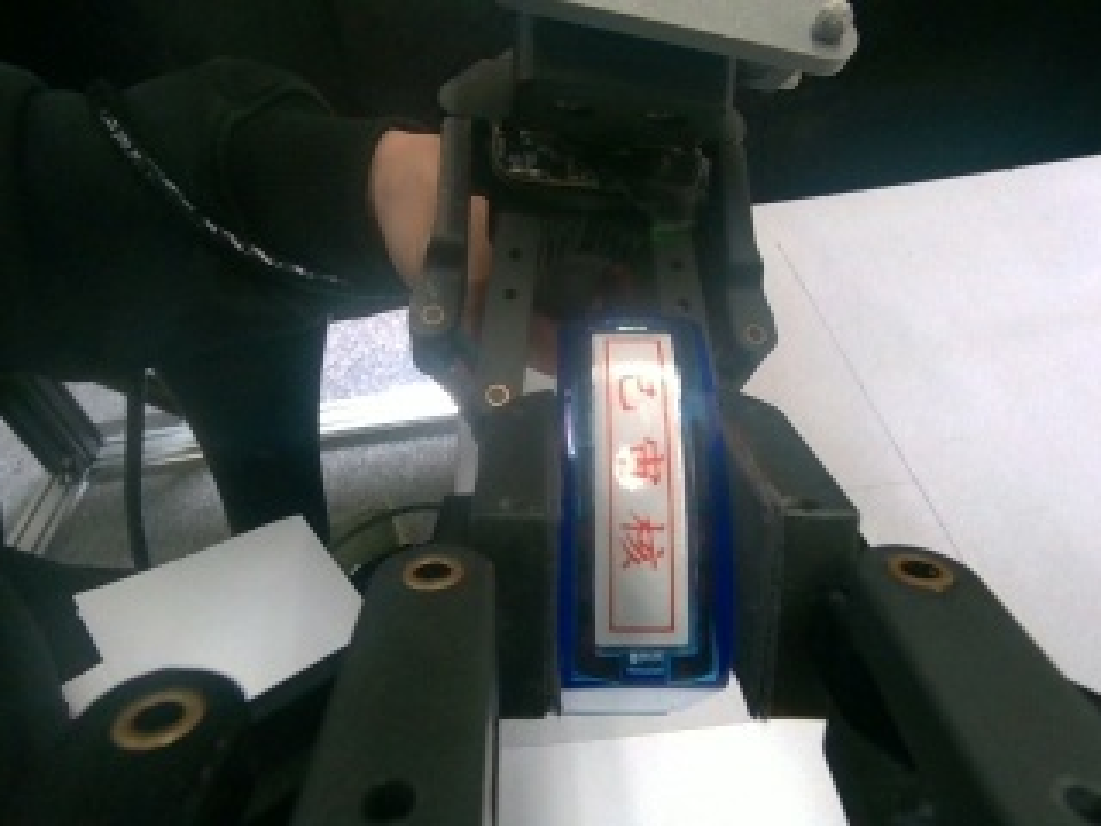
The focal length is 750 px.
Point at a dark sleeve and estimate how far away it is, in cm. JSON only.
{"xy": [156, 228], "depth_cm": 27.4}
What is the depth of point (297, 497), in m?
0.467
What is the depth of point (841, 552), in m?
0.074
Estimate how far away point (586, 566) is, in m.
0.086
